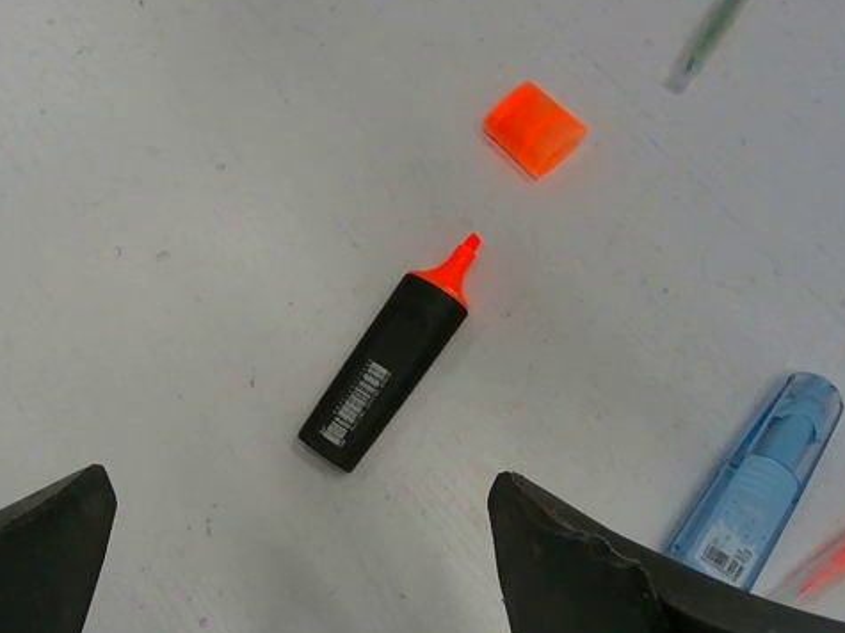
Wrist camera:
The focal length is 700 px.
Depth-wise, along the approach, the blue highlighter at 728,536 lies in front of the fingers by 0.030 m.
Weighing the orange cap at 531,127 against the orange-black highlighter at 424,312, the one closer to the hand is the orange-black highlighter.
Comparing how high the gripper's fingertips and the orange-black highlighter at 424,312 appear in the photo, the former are lower.
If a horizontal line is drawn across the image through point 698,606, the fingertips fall above it.
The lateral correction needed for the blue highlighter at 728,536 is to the right.
